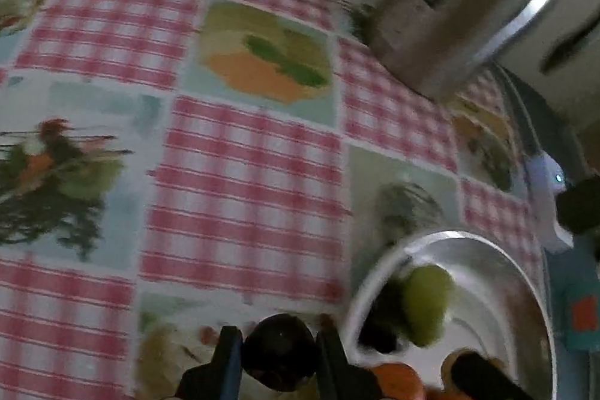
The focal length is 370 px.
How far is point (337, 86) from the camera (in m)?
0.276
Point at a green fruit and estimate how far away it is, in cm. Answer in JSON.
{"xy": [429, 287], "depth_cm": 21.0}
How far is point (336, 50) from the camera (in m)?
0.293
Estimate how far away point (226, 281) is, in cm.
20.0
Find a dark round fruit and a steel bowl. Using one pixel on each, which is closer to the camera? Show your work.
Dark round fruit: at (279, 352), depth: about 11.7 cm
Steel bowl: at (496, 311), depth: about 26.5 cm
Depths: 11.7 < 26.5
Answer: dark round fruit
